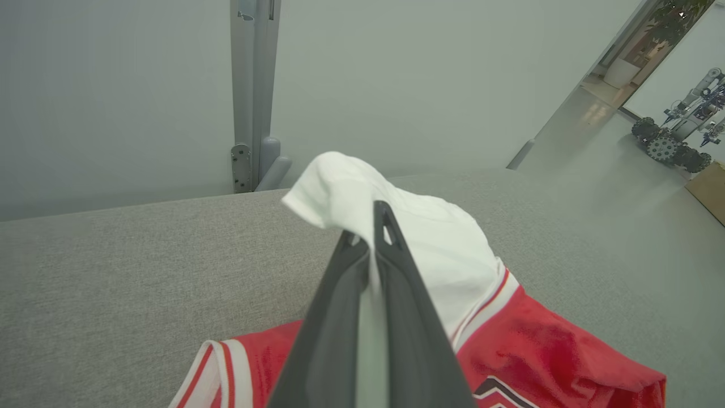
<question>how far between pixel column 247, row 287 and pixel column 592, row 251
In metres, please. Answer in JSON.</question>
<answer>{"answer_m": 0.436}</answer>
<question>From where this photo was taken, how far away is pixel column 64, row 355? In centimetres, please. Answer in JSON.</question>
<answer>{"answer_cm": 14.1}</answer>
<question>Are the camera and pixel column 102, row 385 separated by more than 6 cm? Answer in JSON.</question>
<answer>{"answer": true}</answer>
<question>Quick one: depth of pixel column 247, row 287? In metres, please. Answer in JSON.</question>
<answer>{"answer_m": 0.200}</answer>
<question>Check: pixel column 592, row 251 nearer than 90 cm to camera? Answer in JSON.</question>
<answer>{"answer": true}</answer>
